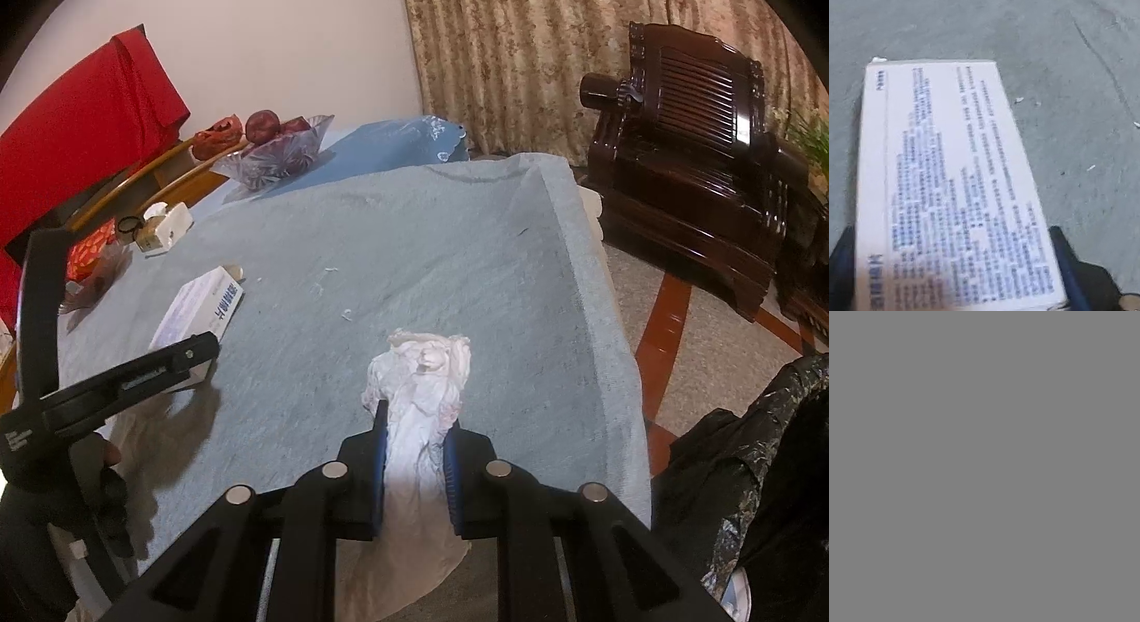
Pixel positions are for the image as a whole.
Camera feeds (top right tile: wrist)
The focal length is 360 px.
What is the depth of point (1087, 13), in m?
0.24
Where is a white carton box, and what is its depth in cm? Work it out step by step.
Pixel: (951, 184)
Edges: (855, 198), (1039, 198)
Size in pixels = 1039 - 855 = 184 px
Actual size ≈ 5.5 cm
Depth = focal length × actual size / size in pixels = 360 × 5.5 / 184 = 10.8 cm
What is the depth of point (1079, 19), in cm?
23.5
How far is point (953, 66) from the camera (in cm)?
14.4
